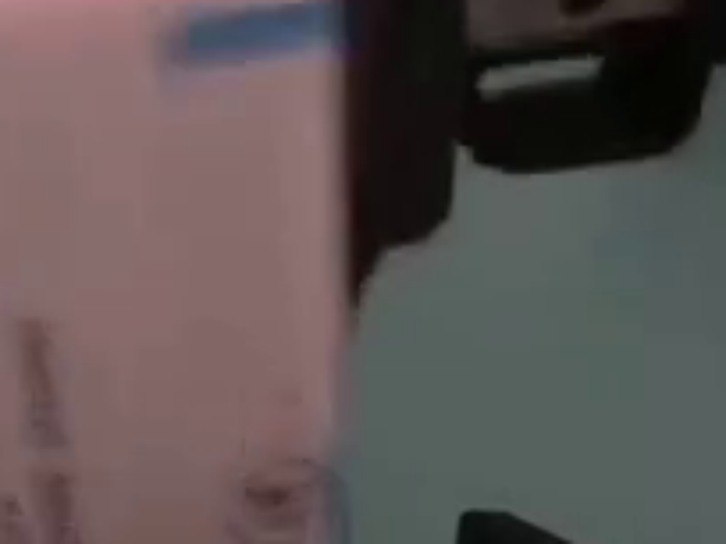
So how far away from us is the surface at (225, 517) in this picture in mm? The depth is 95 mm.
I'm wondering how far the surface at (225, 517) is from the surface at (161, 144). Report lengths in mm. It's about 33 mm.
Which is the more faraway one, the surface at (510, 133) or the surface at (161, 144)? I'd go with the surface at (510, 133).
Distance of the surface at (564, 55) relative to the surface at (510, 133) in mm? Straight line: 14 mm.
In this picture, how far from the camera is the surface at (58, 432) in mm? About 88 mm.
